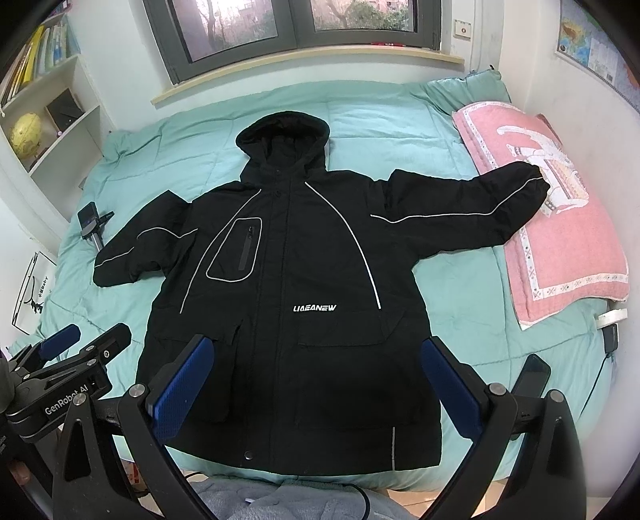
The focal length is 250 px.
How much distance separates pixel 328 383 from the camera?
1.104 feet

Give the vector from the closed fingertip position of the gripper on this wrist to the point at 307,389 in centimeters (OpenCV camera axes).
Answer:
(-1.8, 15.0, 20.5)

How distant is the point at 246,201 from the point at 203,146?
425mm

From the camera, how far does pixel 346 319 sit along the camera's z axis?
0.39 meters

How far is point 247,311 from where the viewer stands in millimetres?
421

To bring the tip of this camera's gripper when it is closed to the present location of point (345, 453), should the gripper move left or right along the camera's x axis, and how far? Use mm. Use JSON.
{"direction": "right", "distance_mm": 38}

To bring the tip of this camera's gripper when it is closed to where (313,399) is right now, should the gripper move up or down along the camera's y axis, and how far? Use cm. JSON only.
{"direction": "down", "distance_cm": 16.2}

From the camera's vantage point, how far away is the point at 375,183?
1.767 ft

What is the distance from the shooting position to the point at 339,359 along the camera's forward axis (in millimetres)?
354

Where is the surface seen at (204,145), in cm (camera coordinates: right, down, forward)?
(-41.5, -43.7, 75.6)

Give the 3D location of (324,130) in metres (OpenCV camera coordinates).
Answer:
(0.017, -0.361, 0.592)

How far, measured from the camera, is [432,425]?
27.3 cm

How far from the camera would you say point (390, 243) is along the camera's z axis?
17.86 inches

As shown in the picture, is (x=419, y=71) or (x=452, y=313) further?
(x=419, y=71)

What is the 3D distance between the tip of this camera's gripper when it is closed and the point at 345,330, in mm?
263

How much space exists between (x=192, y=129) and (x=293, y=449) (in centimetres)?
109.0

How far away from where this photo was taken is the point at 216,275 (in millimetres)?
467

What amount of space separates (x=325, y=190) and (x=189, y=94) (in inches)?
32.98

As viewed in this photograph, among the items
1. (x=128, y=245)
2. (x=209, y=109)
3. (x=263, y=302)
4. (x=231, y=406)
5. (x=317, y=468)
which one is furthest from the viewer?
(x=209, y=109)

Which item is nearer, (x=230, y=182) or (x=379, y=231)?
(x=379, y=231)

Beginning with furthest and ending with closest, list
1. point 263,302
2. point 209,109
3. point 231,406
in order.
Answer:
point 209,109 → point 263,302 → point 231,406

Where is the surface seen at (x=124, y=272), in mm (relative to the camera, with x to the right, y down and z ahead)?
(-512, 21, 504)

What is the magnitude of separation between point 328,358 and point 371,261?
0.623 feet

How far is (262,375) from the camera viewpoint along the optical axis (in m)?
0.35

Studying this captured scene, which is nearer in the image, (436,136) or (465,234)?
(465,234)

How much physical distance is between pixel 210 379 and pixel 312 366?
174 mm

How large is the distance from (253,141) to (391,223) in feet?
1.51
